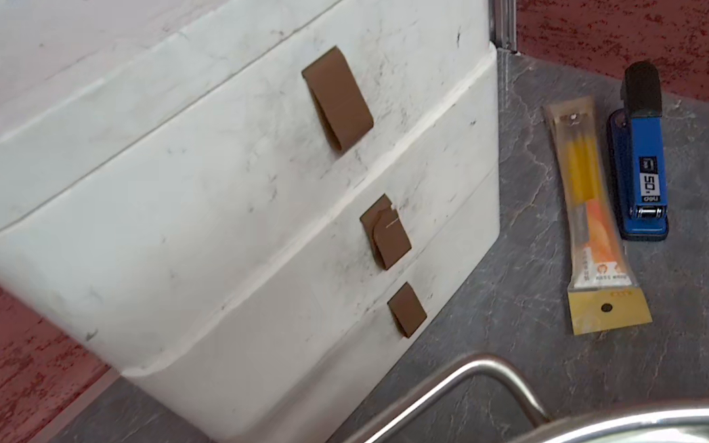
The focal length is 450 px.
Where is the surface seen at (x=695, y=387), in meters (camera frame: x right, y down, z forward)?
(0.223, 0.101, 0.262)

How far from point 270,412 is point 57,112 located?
174mm

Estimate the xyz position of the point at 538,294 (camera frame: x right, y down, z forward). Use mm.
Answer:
(145, 54, 340)

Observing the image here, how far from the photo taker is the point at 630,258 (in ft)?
1.105

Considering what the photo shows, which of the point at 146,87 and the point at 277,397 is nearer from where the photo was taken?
the point at 146,87

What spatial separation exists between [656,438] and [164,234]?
0.585 feet

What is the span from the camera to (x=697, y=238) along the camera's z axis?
331 mm

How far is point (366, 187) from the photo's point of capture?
0.787 feet

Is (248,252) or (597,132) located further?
(597,132)

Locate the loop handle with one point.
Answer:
(483, 361)

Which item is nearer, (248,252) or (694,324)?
(248,252)

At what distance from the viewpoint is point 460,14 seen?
25.3 centimetres

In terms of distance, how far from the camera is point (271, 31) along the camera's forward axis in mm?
181

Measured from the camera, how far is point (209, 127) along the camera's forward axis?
178 millimetres

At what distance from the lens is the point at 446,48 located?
0.832ft

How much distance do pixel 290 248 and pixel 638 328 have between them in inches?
9.92

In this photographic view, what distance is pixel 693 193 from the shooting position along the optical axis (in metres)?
0.359
